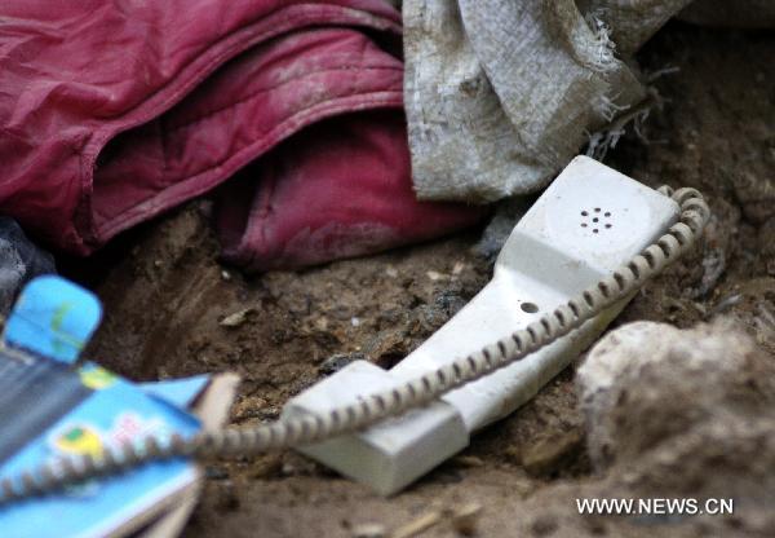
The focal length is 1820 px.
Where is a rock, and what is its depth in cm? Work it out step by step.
Location: (339, 362)
Endpoints: (318, 370), (362, 353)
Size in pixels = √((362 − 318)² + (370 − 353)²) = 47 px
Physical size ≈ 2.2 cm
Distance = focal length × physical size / size in pixels = 1820 × 2.2 / 47 = 85.2 cm
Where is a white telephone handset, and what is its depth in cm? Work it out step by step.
Location: (508, 304)
Endpoints: (345, 475), (647, 188)
Size in pixels = √((647 − 345)² + (475 − 188)²) = 417 px
Physical size ≈ 18.4 cm
Distance = focal length × physical size / size in pixels = 1820 × 18.4 / 417 = 80.3 cm
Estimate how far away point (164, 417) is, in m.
0.687
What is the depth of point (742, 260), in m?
0.922
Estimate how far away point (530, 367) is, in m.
0.784
